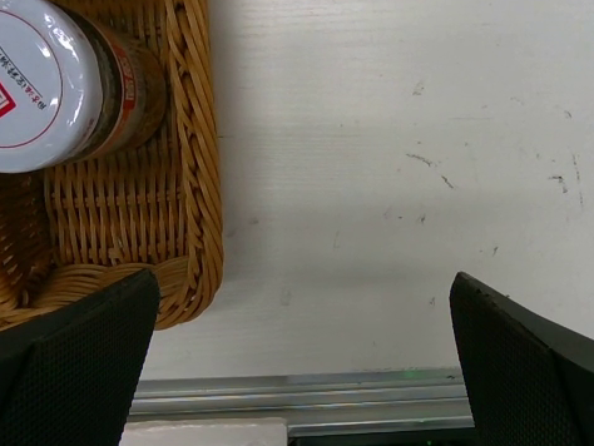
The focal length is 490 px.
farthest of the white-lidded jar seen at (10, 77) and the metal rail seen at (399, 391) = The metal rail.
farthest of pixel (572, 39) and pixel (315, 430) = Pixel (315, 430).
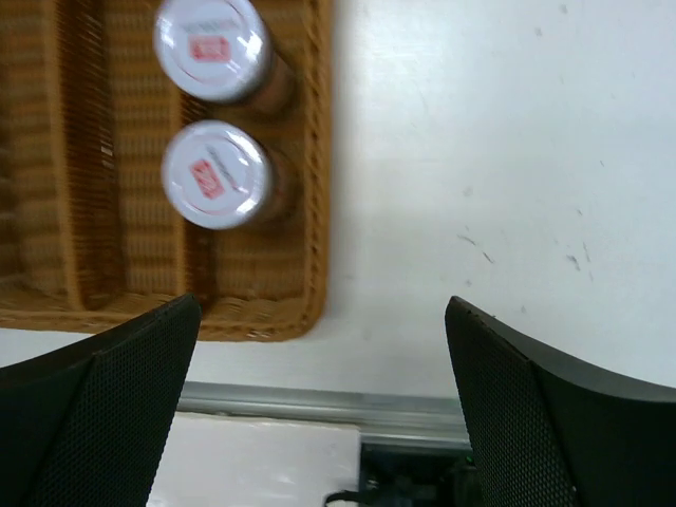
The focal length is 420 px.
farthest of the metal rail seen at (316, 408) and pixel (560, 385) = The metal rail seen at (316, 408).
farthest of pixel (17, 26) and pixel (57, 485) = Pixel (17, 26).
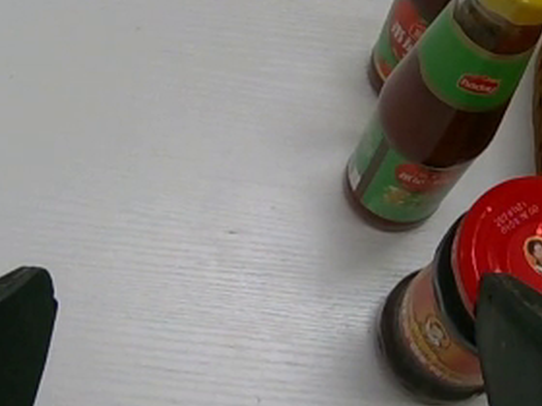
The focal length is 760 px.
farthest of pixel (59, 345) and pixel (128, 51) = Pixel (128, 51).
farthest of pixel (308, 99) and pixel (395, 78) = Pixel (308, 99).
